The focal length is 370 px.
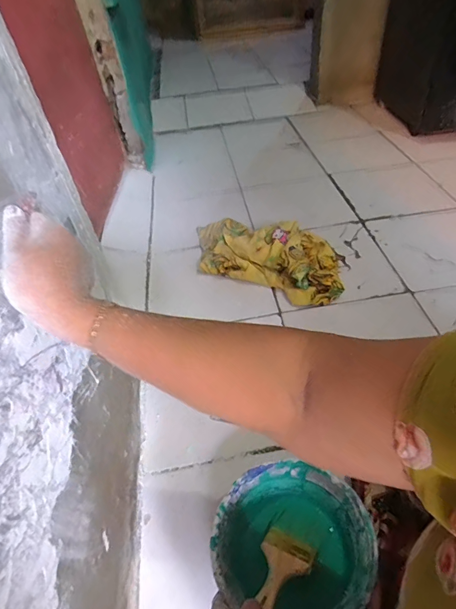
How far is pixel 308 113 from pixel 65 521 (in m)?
1.937

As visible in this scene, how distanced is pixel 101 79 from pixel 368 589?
57.63 inches

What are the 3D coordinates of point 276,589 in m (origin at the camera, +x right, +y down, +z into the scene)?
(0.057, 0.336, 0.424)

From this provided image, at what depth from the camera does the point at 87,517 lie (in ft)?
1.338

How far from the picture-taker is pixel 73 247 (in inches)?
13.50

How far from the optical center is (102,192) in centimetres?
106.3

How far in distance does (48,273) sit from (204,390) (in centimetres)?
16.3

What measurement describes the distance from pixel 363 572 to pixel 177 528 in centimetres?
27.2

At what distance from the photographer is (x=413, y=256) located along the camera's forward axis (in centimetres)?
93.2

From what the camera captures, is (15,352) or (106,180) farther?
(106,180)

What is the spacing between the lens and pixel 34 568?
0.299 m

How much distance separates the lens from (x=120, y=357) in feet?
1.030

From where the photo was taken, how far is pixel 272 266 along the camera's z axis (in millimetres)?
893

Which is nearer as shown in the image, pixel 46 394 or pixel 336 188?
pixel 46 394

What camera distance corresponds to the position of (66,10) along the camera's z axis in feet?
3.435

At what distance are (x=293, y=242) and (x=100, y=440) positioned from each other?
0.622m

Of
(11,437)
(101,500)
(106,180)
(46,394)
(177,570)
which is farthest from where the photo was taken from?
(106,180)

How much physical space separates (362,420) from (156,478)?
0.457 meters

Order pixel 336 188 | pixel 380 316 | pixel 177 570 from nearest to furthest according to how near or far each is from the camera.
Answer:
pixel 177 570
pixel 380 316
pixel 336 188

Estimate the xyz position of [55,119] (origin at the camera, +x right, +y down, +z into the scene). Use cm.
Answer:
(-37.6, -40.3, 83.4)

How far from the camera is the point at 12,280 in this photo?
31.4cm

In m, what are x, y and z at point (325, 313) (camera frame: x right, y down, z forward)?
(0.219, 0.020, 0.815)

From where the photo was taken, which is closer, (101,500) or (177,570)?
(101,500)
